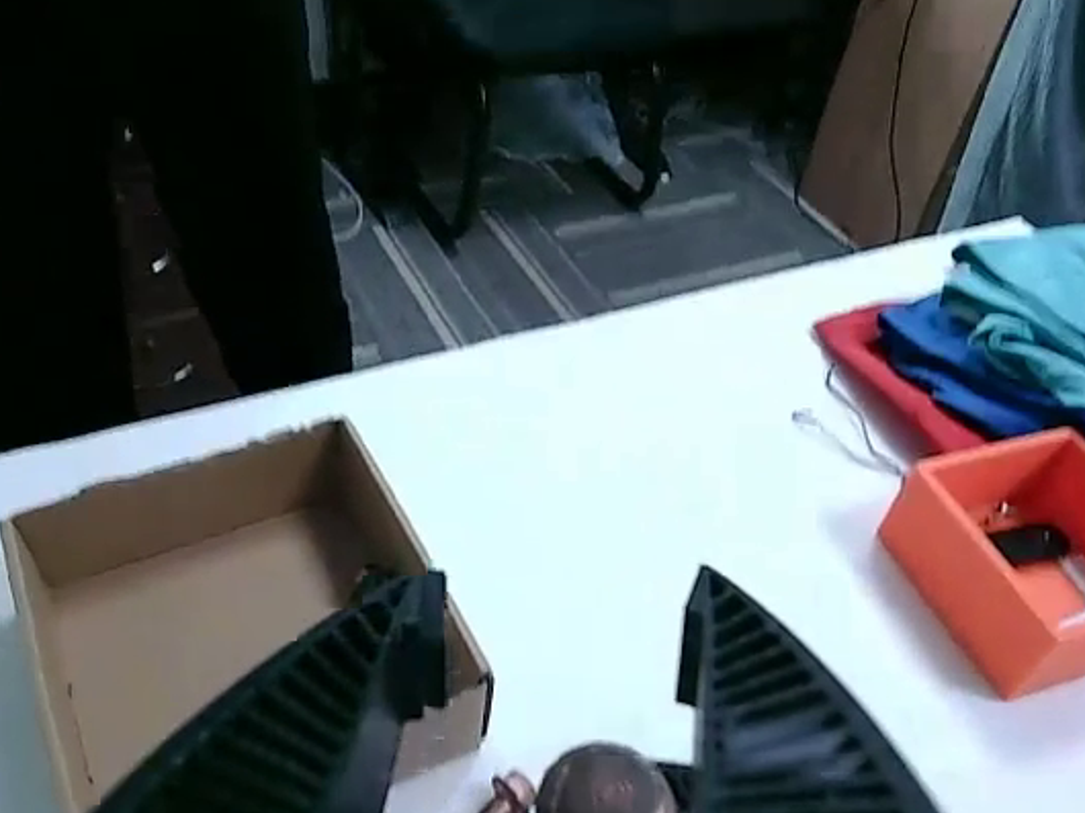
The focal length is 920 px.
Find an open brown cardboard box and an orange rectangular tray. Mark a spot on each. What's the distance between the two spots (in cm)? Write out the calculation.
Open brown cardboard box: at (187, 504), depth: about 43.7 cm
Orange rectangular tray: at (944, 578), depth: about 44.7 cm
Difference in the image plane: about 36.4 cm
Depth difference = 44.7 - 43.7 = 1.0 cm
Straight-line distance = sqrt(difference in the image plane^2 + depth difference^2) = sqrt(36.4^2 + 1.0^2) = 36.4 cm
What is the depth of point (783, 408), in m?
0.55
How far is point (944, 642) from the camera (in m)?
0.45
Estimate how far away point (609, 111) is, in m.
2.36
